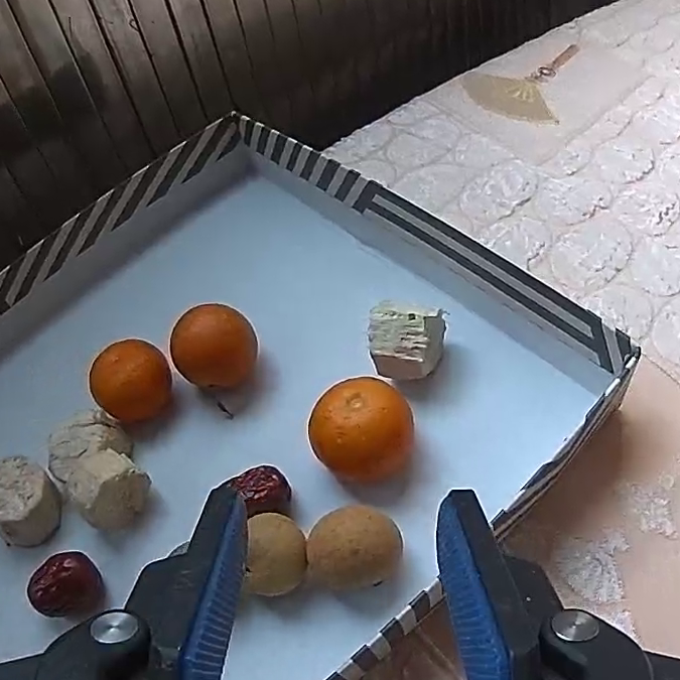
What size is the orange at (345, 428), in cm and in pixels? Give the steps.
Real size ≈ 3.4 cm
Edges: (308, 428), (414, 428)
Size in the image = 414 - 308 = 106 px
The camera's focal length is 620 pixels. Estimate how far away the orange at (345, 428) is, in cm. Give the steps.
Distance from the camera = focal length · real size / size in the image = 620 · 3.4 / 106 = 19.9 cm
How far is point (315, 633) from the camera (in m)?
0.181
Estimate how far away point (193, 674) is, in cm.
7.4
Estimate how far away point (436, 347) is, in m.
0.220
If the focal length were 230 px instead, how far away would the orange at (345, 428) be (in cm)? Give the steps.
Distance from the camera = focal length · real size / size in the image = 230 · 3.4 / 106 = 7.4 cm
